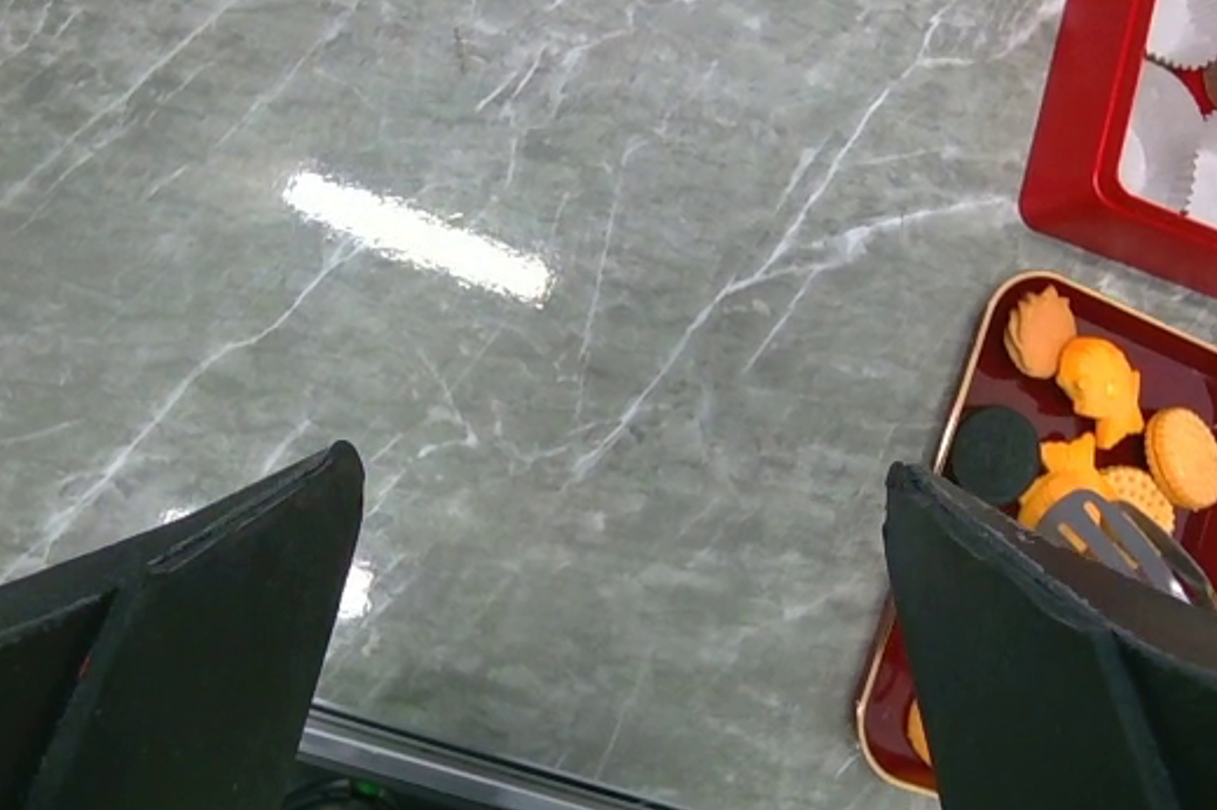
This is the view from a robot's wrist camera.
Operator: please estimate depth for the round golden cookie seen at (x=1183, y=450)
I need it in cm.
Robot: 43.3 cm
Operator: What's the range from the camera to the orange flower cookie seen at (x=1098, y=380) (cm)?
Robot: 41.9 cm
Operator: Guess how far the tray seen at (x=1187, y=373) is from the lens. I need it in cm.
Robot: 45.1 cm
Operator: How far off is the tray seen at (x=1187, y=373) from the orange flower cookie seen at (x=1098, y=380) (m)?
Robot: 0.068 m
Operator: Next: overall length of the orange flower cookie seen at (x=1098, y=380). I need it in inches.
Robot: 2.1 in
